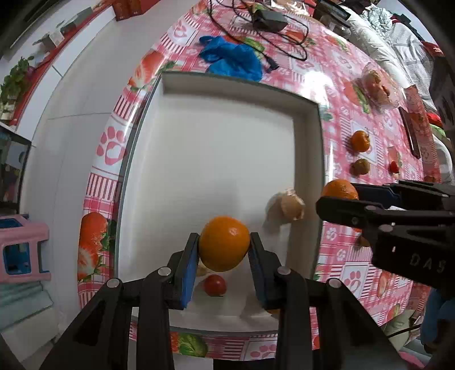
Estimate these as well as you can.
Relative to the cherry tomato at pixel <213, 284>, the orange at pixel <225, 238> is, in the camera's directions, 1.0 cm to the right, 6.5 cm up and 6.0 cm back.
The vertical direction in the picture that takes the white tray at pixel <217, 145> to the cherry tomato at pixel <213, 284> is down.
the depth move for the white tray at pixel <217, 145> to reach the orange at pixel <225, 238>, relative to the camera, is closer
